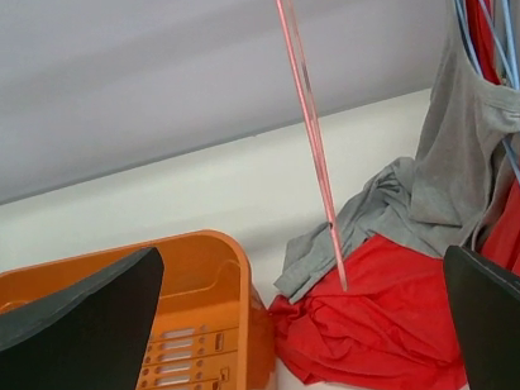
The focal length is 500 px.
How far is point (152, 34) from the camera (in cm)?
77.2
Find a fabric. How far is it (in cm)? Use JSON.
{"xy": [381, 336], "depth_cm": 56.4}
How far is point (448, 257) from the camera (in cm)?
15.2
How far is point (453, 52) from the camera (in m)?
0.477
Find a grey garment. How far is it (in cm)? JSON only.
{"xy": [437, 201], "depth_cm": 61.1}
